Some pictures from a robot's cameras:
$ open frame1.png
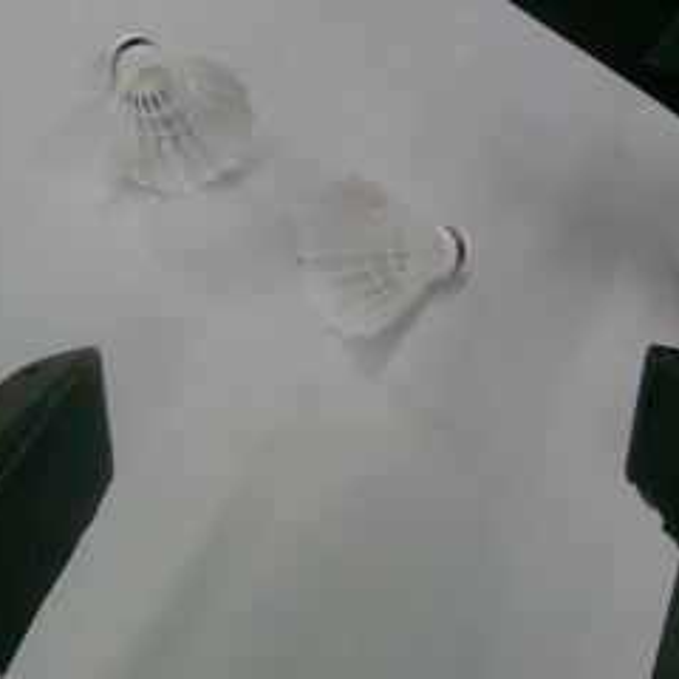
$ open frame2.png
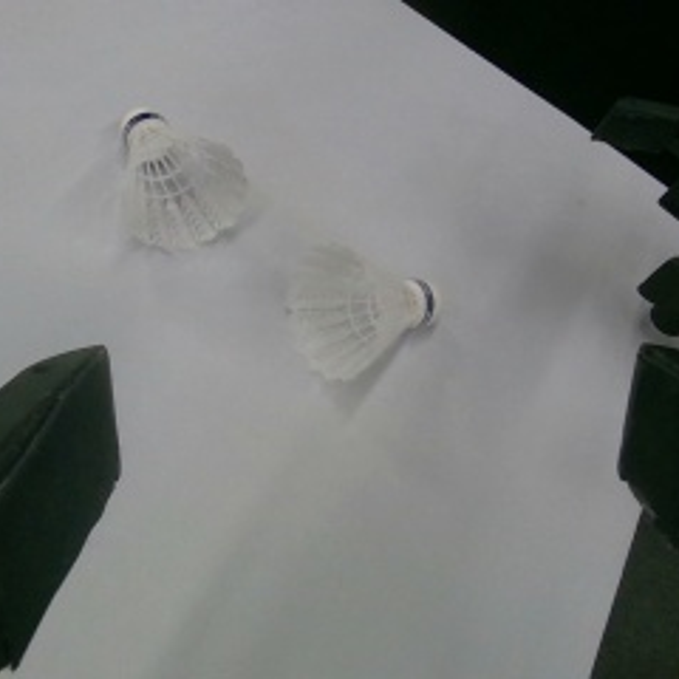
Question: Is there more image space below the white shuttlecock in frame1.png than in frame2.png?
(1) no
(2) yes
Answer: (2) yes

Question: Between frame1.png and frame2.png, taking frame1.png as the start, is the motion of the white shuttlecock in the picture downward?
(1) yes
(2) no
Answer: (1) yes

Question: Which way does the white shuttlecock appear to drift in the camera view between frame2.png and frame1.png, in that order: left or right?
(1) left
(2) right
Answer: (1) left

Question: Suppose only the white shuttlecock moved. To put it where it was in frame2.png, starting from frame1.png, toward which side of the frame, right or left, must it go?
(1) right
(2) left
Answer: (1) right

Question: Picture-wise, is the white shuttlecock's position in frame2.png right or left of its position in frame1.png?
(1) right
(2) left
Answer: (1) right

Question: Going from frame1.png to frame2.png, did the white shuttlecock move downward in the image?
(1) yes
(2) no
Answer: (1) yes

